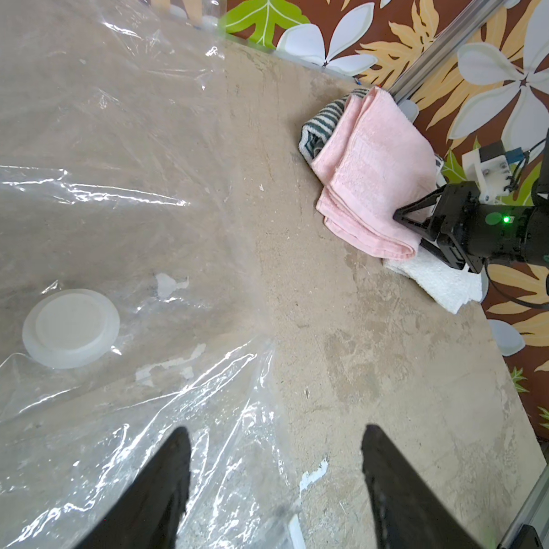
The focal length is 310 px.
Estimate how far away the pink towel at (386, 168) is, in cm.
44.9
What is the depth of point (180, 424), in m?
0.243
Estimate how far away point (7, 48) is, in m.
0.270
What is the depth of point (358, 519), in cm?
29.7
